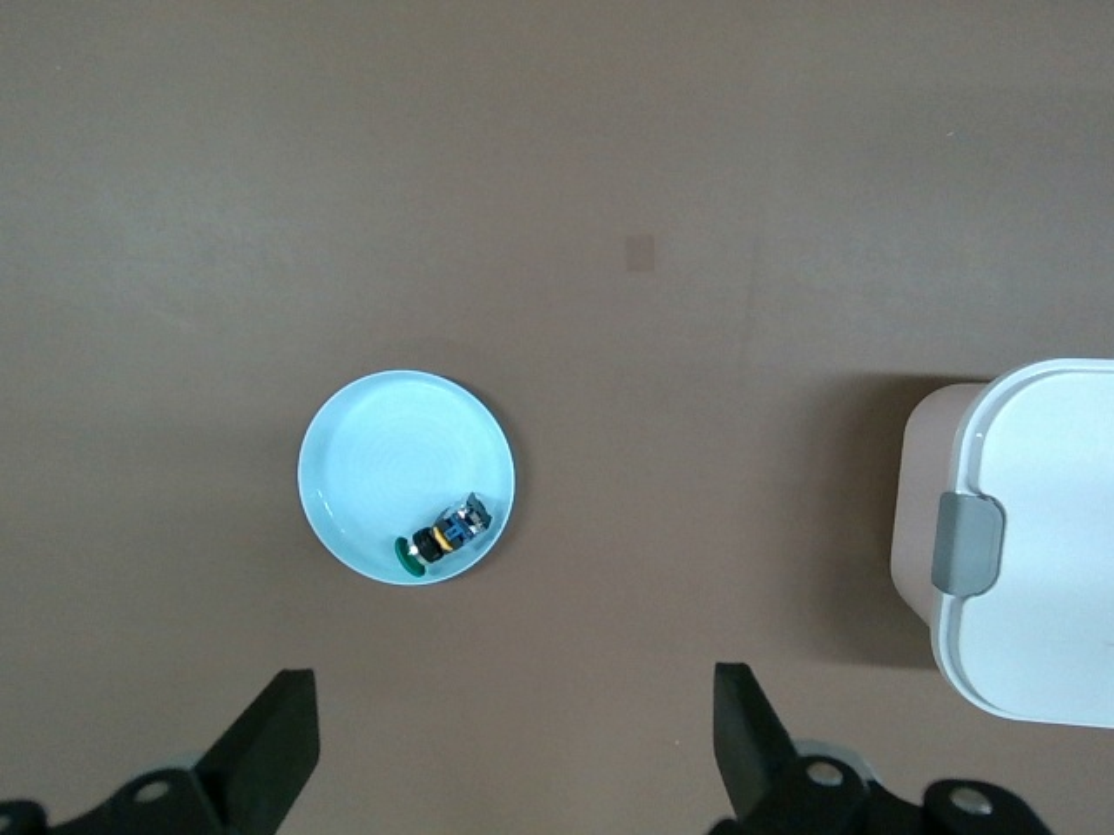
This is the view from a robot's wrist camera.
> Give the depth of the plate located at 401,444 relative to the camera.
22.8 inches
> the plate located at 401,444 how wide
7.2 inches
